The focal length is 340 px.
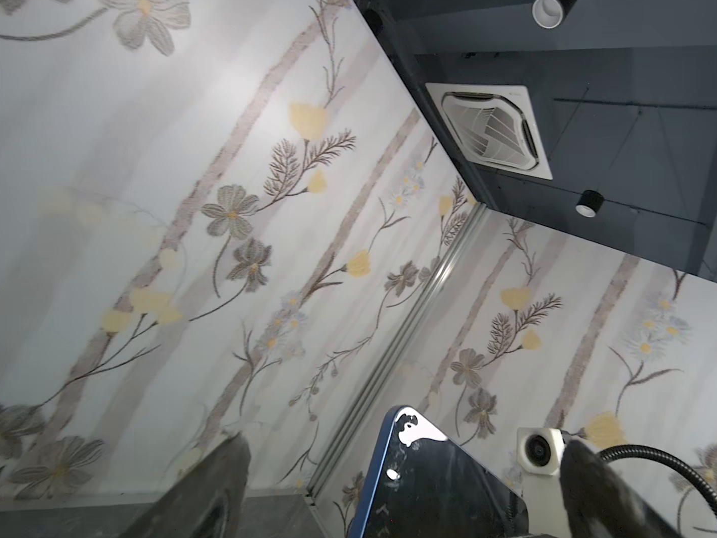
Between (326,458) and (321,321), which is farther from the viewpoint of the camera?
(326,458)

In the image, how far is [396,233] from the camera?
2.966 feet

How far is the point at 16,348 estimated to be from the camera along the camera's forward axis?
21.67 inches

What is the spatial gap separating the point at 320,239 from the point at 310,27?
380 mm

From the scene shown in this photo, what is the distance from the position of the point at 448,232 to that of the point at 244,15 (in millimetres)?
711

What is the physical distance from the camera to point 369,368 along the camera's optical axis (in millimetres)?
1028

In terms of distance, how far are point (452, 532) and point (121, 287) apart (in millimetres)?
607

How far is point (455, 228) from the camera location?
3.408 ft

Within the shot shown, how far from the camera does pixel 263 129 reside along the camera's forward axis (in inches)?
24.71

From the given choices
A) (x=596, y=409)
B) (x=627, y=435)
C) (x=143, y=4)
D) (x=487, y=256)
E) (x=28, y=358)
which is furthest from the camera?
(x=487, y=256)

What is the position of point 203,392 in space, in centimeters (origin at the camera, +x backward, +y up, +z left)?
(-74.3, -23.3, 30.7)

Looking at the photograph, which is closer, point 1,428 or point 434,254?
point 1,428

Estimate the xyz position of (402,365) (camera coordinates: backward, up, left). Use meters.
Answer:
(-1.010, -0.270, -0.140)

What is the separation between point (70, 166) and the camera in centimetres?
50.8

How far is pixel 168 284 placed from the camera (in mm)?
635

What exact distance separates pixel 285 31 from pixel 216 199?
0.977 feet

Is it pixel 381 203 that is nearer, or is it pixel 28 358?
pixel 28 358

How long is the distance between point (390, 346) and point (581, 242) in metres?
0.600

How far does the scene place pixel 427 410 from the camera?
0.909 m

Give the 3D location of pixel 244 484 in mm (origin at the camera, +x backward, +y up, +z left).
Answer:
(-103, -57, 32)

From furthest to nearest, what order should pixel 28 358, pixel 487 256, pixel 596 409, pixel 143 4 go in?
1. pixel 487 256
2. pixel 596 409
3. pixel 28 358
4. pixel 143 4

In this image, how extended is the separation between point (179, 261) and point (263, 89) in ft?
1.033

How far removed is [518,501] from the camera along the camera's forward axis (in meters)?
0.214
